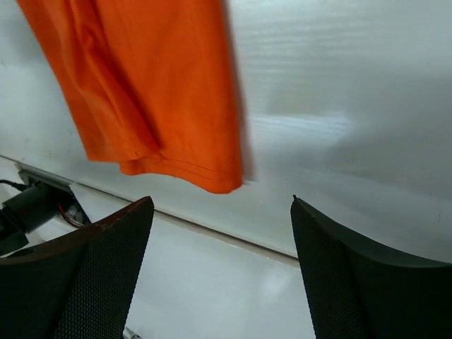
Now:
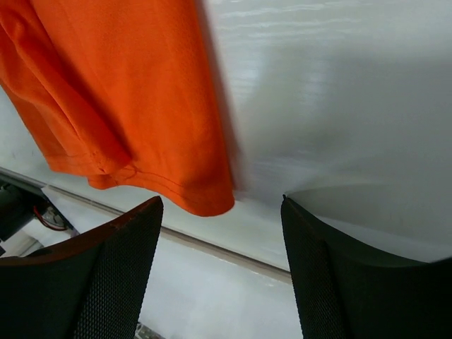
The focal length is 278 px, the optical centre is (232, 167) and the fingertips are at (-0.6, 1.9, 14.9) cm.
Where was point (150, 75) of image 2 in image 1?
[184, 78]
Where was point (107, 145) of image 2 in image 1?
[142, 134]
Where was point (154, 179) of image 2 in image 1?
[176, 165]
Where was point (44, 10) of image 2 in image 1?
[109, 25]
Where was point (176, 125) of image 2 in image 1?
[200, 117]
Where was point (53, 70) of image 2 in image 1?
[109, 73]
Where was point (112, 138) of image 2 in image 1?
[146, 129]
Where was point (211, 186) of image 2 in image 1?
[224, 167]
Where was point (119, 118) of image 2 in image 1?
[154, 113]
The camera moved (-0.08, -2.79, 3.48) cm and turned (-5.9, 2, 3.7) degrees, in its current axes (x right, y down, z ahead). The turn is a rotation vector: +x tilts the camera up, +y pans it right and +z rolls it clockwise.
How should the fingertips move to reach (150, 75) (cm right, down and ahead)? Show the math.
In image 1: (184, 78)
Lens distortion: small
Corrected for the turn = (184, 78) rotated by (5.9, -2, -3.7) degrees = (165, 48)
Disparity in y = 48 - 75 = -27 px
Pixels from centre = 48 - 167 = -119 px
Depth = (focal length * move down - pixels from centre * move ahead) / disparity = (278 * (-2.79) - (-119) * 3.48) / (-27) = (-775.62 - (-414.12)) / (-27) = -361.5 / (-27) = 13.4 cm
Right of the camera = (x - centre x) * depth / focal length = (150 - 232) * 13.4 / 278 = -4.0 cm
Down from the camera = (y - centre y) * depth / focal length = (75 - 167) * 13.4 / 278 = -4.4 cm
Offset = (right, down, depth) - fingertips = (-4.0, -4.4, 13.4) - (-0.6, 1.9, 14.9) = (-3.4, -6.3, -1.5) cm
Is that point where the fingertips would close? no
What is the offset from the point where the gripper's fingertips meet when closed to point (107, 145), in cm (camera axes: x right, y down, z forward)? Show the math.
In image 1: (142, 134)
Lens distortion: small
Corrected for the turn = (142, 134) rotated by (5.9, -2, -3.7) degrees = (127, 110)
Disparity in y = 110 - 145 = -35 px
Pixels from centre = 110 - 167 = -57 px
Depth = (focal length * move down - pixels from centre * move ahead) / disparity = (278 * (-2.79) - (-57) * 3.48) / (-35) = (-775.62 - (-198.36)) / (-35) = -577.26 / (-35) = 16.5 cm
Right of the camera = (x - centre x) * depth / focal length = (107 - 232) * 16.5 / 278 = -7.4 cm
Down from the camera = (y - centre y) * depth / focal length = (145 - 167) * 16.5 / 278 = -1.3 cm
Offset = (right, down, depth) - fingertips = (-7.4, -1.3, 16.5) - (-0.6, 1.9, 14.9) = (-6.8, -3.2, 1.6) cm
Is that point where the fingertips would close? no
